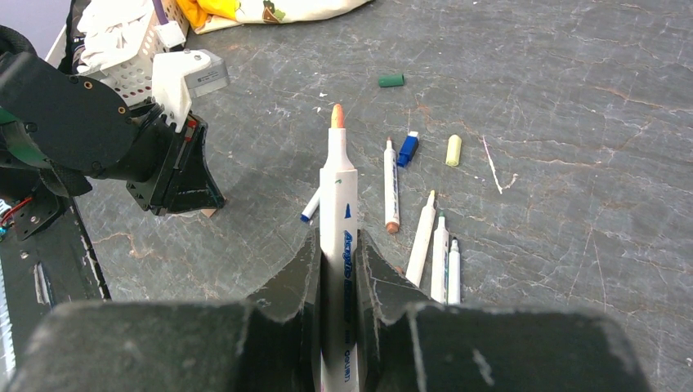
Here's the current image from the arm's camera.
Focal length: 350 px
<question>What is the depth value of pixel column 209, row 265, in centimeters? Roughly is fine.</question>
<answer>roughly 38 centimeters</answer>
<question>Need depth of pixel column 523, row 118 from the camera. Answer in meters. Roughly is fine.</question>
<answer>roughly 0.35 meters</answer>
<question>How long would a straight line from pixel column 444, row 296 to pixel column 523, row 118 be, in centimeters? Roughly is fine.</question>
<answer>roughly 20 centimeters</answer>
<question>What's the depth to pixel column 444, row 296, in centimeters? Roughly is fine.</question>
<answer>roughly 29 centimeters</answer>
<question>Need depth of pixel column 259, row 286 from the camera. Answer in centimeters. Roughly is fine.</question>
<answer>roughly 35 centimeters</answer>
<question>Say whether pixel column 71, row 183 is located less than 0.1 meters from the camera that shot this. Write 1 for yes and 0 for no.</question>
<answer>0</answer>
